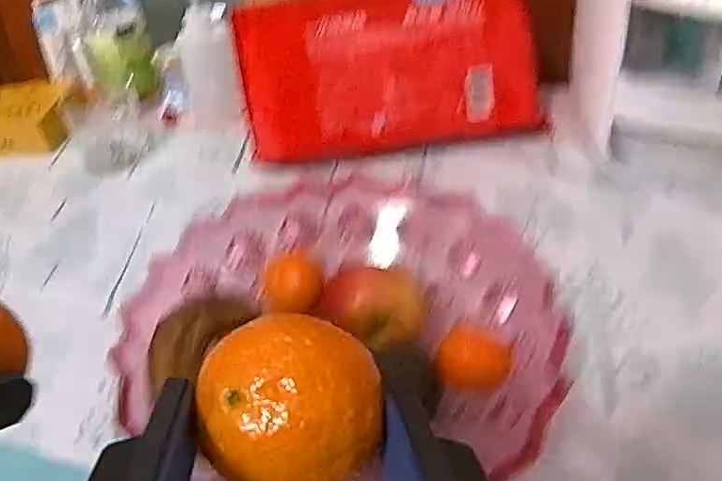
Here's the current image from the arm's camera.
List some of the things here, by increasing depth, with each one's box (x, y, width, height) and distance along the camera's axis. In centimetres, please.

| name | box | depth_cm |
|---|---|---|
| brown kiwi | [148, 297, 112, 97] | 32.8 |
| red apple | [315, 266, 111, 83] | 35.3 |
| white plastic bottle | [174, 4, 71, 125] | 57.7 |

